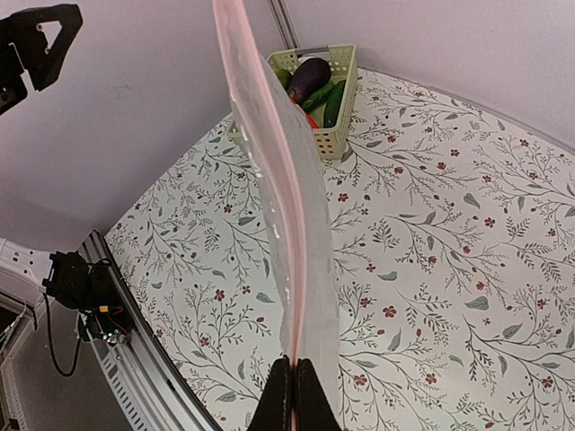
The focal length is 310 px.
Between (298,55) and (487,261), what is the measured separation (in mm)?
579

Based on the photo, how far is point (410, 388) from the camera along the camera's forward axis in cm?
31.0

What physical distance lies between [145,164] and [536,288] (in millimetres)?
807

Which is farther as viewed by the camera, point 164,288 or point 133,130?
point 133,130

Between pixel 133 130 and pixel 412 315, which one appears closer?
pixel 412 315

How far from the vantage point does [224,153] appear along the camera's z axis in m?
0.64

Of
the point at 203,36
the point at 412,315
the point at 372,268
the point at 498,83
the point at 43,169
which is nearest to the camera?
the point at 412,315

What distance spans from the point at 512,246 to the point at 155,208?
26.03 inches

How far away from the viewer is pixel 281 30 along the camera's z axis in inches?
29.48

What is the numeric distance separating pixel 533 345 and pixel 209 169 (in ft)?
2.12

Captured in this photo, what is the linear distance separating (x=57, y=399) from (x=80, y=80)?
662mm

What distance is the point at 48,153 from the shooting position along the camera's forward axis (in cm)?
49.7

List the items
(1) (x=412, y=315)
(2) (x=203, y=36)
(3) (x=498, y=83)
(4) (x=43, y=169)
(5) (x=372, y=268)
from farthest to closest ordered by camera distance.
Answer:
1. (2) (x=203, y=36)
2. (4) (x=43, y=169)
3. (3) (x=498, y=83)
4. (5) (x=372, y=268)
5. (1) (x=412, y=315)

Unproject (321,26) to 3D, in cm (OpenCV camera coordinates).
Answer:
(8.2, -47.1, 66.7)

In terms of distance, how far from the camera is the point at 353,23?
0.59 meters

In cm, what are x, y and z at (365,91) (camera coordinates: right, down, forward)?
(16.6, -26.6, 61.4)

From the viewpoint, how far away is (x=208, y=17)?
0.60 metres

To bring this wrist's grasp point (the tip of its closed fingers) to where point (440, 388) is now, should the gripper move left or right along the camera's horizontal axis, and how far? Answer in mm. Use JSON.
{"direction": "right", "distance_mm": 182}

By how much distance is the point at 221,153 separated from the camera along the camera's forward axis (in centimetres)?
64.5

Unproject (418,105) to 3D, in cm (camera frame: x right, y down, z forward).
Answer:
(25.8, -21.6, 54.7)

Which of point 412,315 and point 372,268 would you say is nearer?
point 412,315

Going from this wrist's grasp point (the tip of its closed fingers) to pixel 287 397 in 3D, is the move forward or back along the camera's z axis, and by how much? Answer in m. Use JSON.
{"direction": "back", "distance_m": 0.021}

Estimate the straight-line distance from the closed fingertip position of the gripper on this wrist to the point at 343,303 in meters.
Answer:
0.32

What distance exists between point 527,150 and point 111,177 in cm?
86.4

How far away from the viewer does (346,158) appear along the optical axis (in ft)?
1.73

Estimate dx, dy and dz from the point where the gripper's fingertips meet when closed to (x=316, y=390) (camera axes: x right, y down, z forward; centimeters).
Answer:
(0.6, -0.6, -2.2)

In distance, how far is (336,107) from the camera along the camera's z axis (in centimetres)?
55.2
